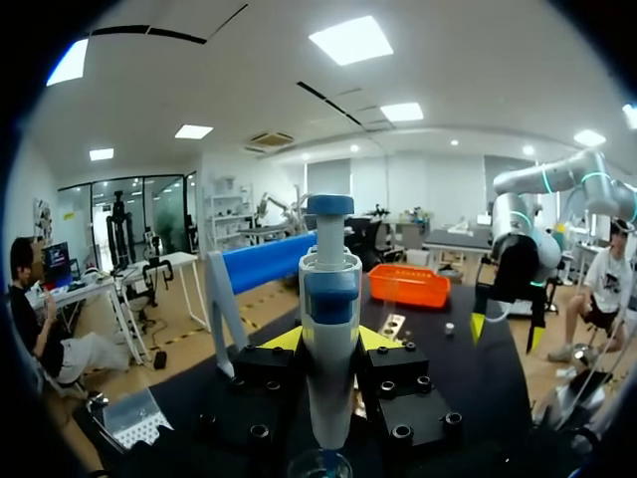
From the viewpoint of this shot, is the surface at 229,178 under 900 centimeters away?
Yes.
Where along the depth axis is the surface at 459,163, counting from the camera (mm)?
4167
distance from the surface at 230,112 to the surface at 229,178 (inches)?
91.1
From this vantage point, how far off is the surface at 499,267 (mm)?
248
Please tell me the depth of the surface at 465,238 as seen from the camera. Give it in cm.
202.6
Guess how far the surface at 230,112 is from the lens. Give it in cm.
242.3
